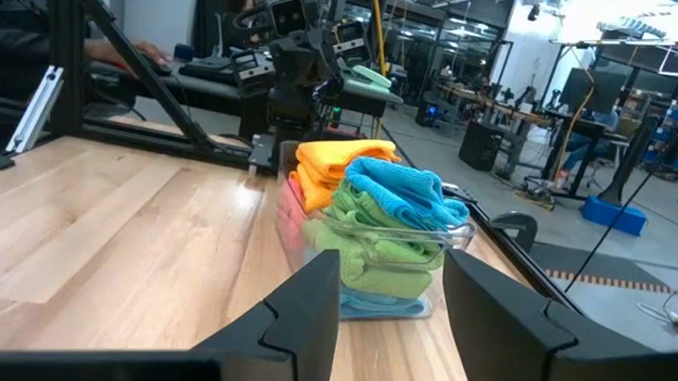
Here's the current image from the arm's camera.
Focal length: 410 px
Is the tub at pixel 375,235 nearer the camera than the spot at pixel 464,143 is? Yes or no? yes
Need the closer of the spot at pixel 214,125 and the spot at pixel 640,167 to the camera. the spot at pixel 214,125
Which has the larger depth value, the spot at pixel 555,131 or the spot at pixel 474,108? the spot at pixel 474,108
camera to the spot at pixel 671,291 distance pls
(in m) about 2.91m
Could you estimate how far the spot at pixel 200,22 is from the camera, in m? about 4.95m
Distance between the spot at pixel 555,131 and the spot at pixel 464,143 please
(in m) about 1.18m
